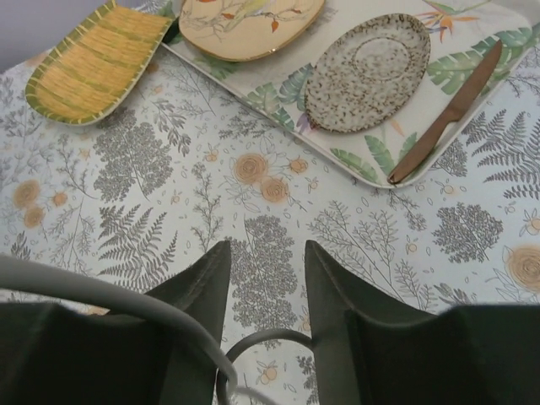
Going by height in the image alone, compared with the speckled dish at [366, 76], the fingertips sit lower.
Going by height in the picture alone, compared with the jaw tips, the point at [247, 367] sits lower.
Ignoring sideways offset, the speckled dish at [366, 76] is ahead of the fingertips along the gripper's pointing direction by 11.1 in.
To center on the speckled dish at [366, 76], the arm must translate right.
